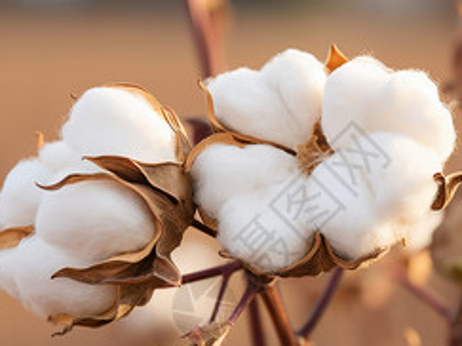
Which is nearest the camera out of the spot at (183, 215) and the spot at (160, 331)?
the spot at (183, 215)

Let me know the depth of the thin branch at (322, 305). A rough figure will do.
39 cm

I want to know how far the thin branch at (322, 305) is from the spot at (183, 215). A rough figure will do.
5 cm

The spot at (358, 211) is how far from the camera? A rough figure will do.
34 cm

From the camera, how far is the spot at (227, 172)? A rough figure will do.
35 cm

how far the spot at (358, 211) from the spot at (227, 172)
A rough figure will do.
3 cm

